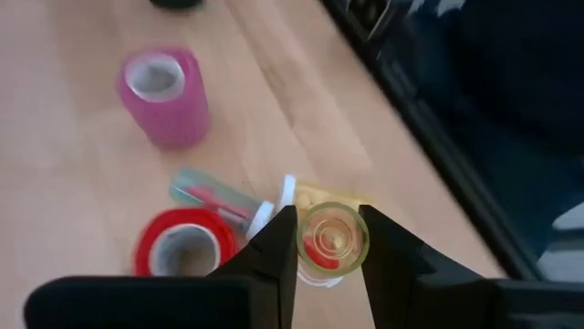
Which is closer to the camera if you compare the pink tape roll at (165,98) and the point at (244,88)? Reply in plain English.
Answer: In the comparison between the pink tape roll at (165,98) and the point at (244,88), the closer to the camera is the pink tape roll at (165,98).
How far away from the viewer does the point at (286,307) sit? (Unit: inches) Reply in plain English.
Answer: The point at (286,307) is at a depth of 2.9 inches.
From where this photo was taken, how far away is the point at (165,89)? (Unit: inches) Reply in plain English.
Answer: The range from the camera to the point at (165,89) is 7.1 inches.
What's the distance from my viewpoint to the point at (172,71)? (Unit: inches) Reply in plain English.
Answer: The distance from the camera to the point at (172,71) is 7.1 inches.
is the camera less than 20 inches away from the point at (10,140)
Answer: yes
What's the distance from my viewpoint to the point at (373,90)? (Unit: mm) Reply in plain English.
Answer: The depth of the point at (373,90) is 282 millimetres.
